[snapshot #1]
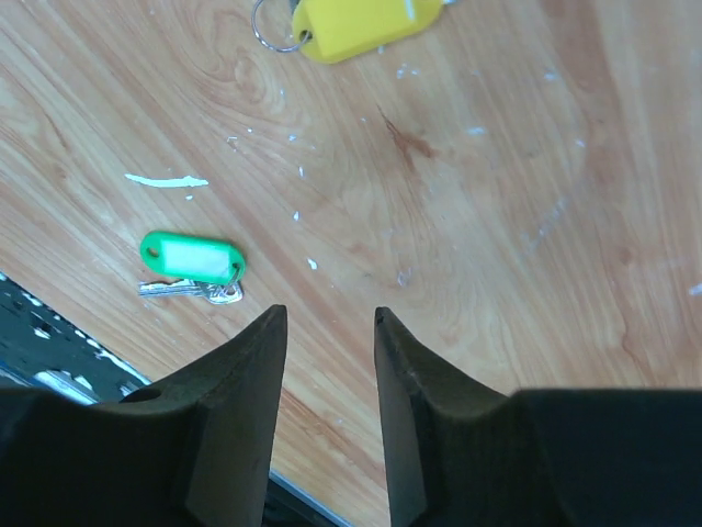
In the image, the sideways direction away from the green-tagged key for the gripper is right.
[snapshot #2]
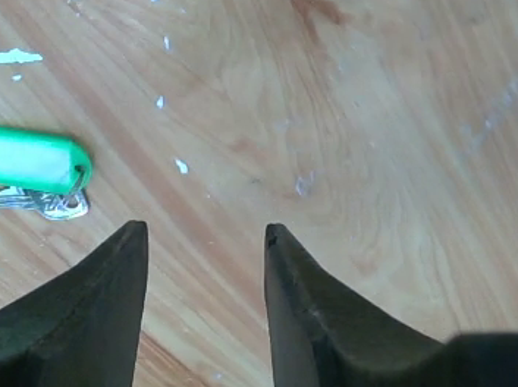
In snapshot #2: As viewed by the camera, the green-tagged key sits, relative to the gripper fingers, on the left.
